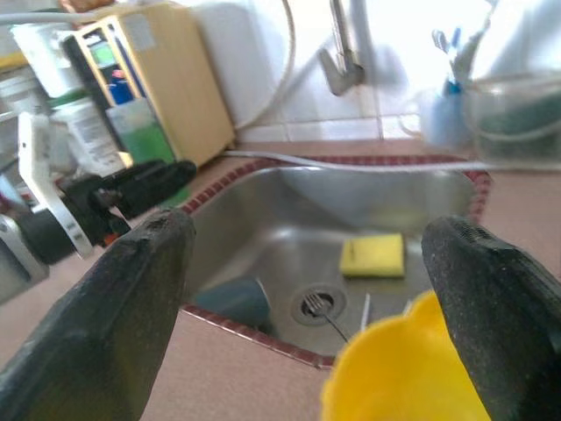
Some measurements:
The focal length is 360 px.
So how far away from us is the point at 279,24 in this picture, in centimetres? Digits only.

57.9

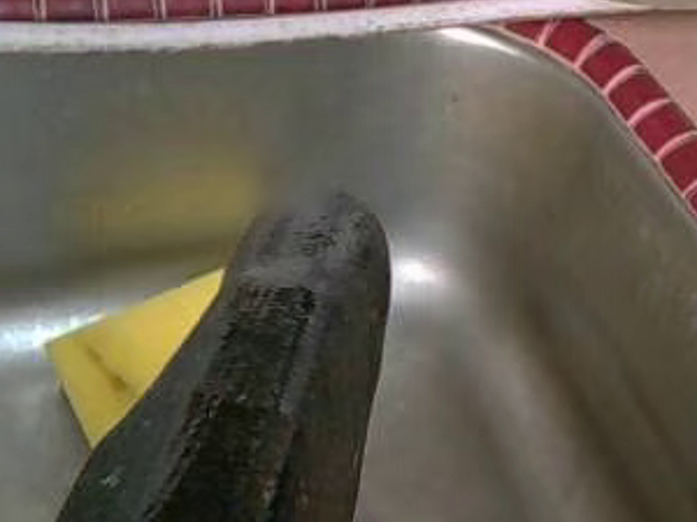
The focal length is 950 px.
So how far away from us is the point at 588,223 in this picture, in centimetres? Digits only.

34.0

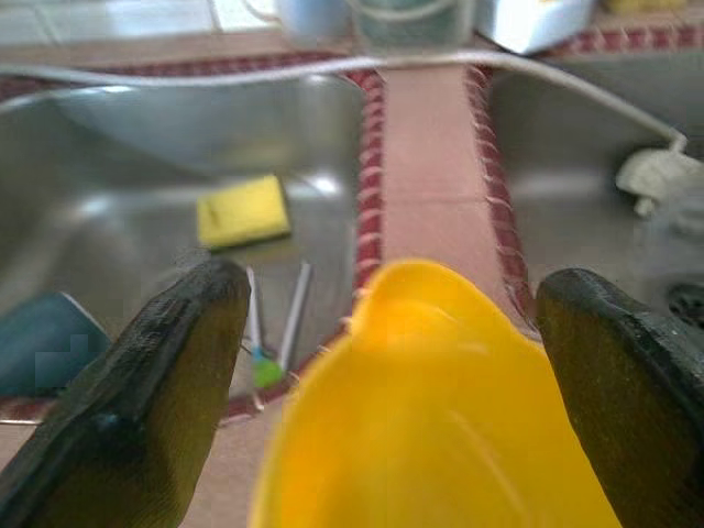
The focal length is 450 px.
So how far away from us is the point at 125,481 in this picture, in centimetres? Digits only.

5.7

